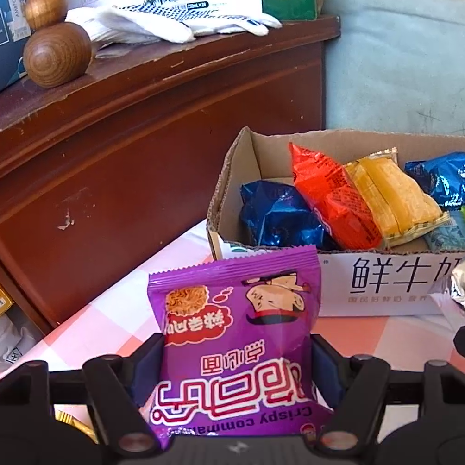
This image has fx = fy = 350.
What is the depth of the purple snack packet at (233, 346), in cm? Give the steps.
Physical size ~ 6.0 cm
Edges: (163, 352), (310, 341)
Apparent size = sqrt((310 - 163)**2 + (352 - 341)**2) = 147 px
Depth = focal length * physical size / apparent size = 350 * 6.0 / 147 = 14.3 cm
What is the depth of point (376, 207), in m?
0.275
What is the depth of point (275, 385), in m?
0.115
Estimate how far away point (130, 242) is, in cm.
30.2
